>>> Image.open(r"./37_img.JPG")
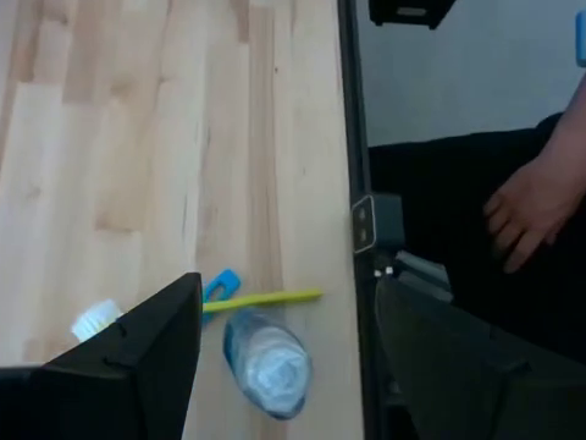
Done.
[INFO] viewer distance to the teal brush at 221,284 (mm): 374
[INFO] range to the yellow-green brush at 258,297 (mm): 365
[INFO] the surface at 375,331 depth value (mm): 383
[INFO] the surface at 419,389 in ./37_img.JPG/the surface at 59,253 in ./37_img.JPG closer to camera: surface at 419,389 in ./37_img.JPG
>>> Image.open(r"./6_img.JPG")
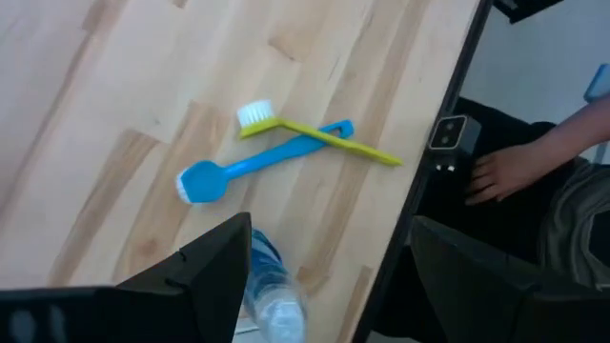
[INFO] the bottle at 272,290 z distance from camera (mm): 199
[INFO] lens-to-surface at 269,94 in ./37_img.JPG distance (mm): 453
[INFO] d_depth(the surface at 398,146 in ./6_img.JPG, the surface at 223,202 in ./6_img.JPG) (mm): 83
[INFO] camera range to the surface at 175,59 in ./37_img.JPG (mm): 443
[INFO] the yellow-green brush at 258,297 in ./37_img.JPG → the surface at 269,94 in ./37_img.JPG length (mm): 233
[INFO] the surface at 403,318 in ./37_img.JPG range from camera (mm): 91
